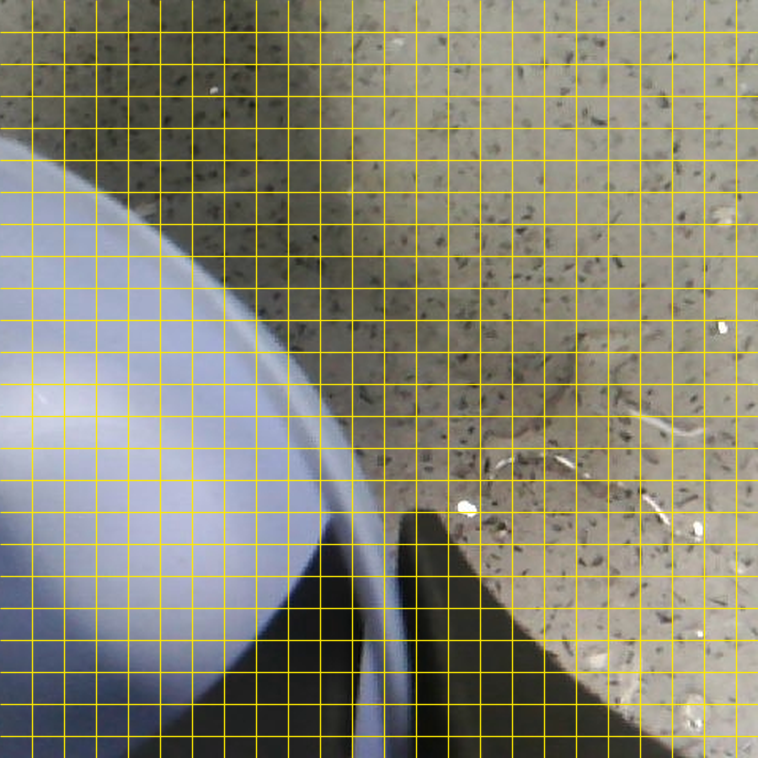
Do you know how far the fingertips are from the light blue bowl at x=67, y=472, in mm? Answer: 66 millimeters
